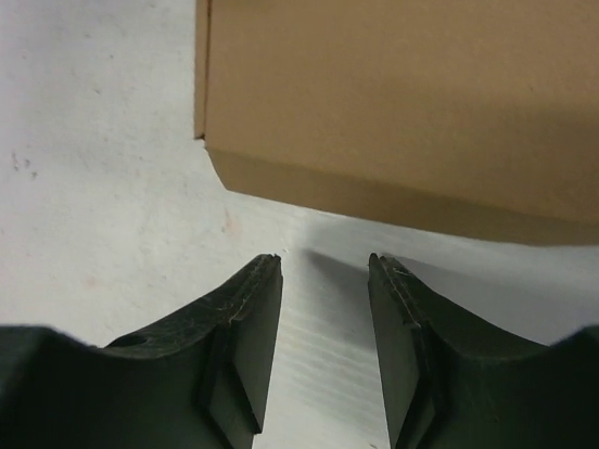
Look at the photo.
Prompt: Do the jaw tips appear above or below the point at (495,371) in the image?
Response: The jaw tips appear above the point at (495,371) in the image.

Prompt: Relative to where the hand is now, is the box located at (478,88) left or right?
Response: Right, judging by the image.

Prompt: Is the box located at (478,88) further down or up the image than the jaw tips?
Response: The box located at (478,88) is further up in the image.

